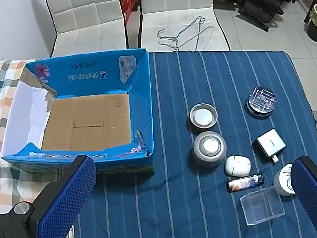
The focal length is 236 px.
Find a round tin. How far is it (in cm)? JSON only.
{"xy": [204, 116], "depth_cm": 55.0}
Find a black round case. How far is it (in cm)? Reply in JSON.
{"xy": [260, 101], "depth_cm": 57.6}
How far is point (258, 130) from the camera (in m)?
0.557
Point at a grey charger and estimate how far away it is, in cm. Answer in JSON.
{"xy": [270, 144], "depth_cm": 50.8}
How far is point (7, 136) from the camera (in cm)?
40.1
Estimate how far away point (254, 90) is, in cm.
59.2
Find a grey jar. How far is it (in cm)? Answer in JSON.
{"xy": [210, 149], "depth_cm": 47.7}
